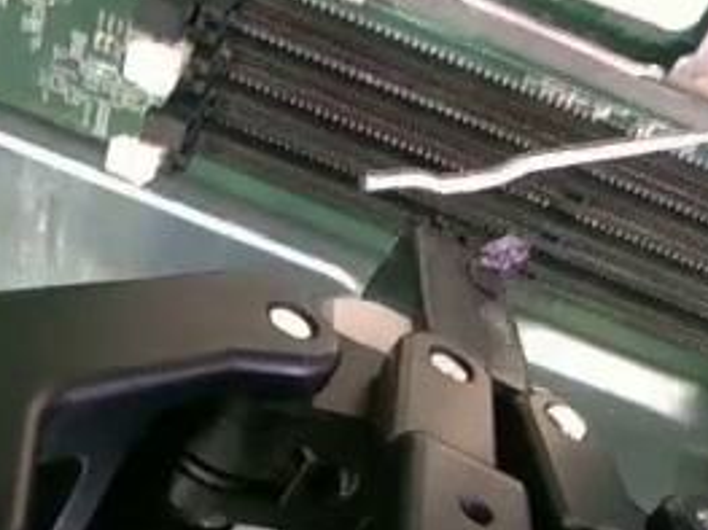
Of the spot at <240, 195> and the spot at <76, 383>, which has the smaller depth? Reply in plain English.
Looks like the spot at <76, 383>.
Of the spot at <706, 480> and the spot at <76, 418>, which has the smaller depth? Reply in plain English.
Looks like the spot at <76, 418>.
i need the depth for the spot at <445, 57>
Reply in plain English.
189 mm or so.
